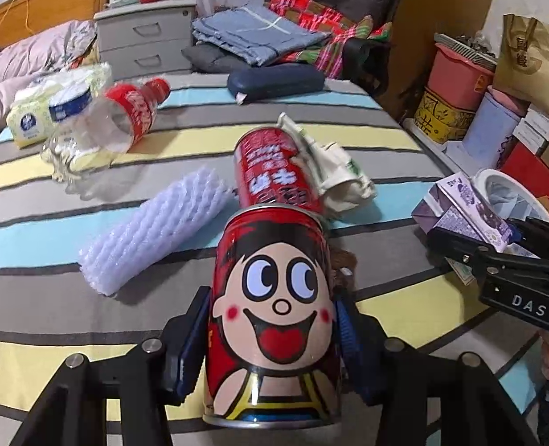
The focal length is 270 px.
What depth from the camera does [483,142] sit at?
2.530 ft

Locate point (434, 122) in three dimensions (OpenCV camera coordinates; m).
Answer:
(0.637, -0.398, 0.904)

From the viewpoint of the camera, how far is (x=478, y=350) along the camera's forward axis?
0.143 metres

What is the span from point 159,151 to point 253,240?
0.179 m

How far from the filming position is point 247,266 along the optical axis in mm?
94

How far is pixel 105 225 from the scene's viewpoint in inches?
6.77

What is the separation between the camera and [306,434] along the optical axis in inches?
4.27

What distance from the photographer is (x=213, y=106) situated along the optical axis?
0.970ft

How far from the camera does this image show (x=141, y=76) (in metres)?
0.884

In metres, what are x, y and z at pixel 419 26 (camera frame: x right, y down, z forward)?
(0.527, -0.715, 0.697)

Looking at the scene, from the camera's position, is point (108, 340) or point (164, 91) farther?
point (164, 91)

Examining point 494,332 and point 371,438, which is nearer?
point 371,438

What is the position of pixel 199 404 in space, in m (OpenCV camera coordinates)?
(-0.038, 0.092, 0.112)

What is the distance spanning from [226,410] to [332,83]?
44.5cm

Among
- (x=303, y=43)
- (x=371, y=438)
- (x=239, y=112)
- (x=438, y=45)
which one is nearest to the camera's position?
(x=371, y=438)

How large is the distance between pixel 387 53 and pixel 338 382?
869 mm

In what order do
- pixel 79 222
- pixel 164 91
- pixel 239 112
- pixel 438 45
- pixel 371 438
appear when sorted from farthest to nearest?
pixel 438 45, pixel 239 112, pixel 164 91, pixel 79 222, pixel 371 438

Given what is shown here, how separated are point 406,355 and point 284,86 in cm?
34.0

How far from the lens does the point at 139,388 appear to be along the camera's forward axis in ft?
0.185

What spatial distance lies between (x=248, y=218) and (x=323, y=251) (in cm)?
3.3

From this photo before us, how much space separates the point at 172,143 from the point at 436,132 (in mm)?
1043

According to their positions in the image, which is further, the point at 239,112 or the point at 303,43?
the point at 303,43

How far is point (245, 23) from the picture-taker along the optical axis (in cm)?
64.9
